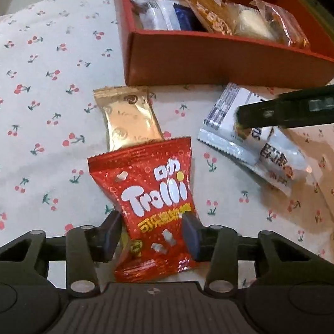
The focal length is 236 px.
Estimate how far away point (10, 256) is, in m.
0.076
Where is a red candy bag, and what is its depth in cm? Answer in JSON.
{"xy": [154, 199], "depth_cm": 15.1}
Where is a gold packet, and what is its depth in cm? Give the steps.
Position in the image: (130, 118)
Opposite edges: (105, 121), (151, 108)
Apparent size = √((151 − 105)² + (121 − 108)²) = 48 px
Physical size ≈ 4.2 cm
Depth = focal length × physical size / apparent size = 236 × 4.2 / 48 = 20.7 cm
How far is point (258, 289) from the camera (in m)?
0.056
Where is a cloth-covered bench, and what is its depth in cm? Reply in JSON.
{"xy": [6, 115], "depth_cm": 18.9}
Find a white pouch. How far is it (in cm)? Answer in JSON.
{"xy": [279, 158], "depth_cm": 19.7}
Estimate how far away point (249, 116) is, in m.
0.165
